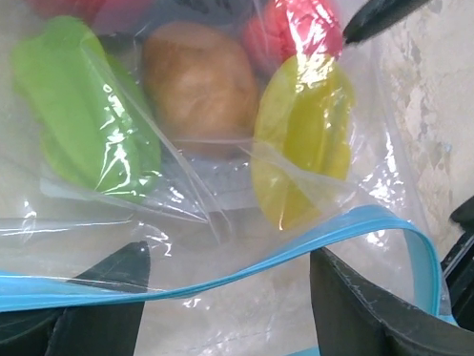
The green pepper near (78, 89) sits 19.3cm from the camera.
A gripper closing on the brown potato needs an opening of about 5.6cm.
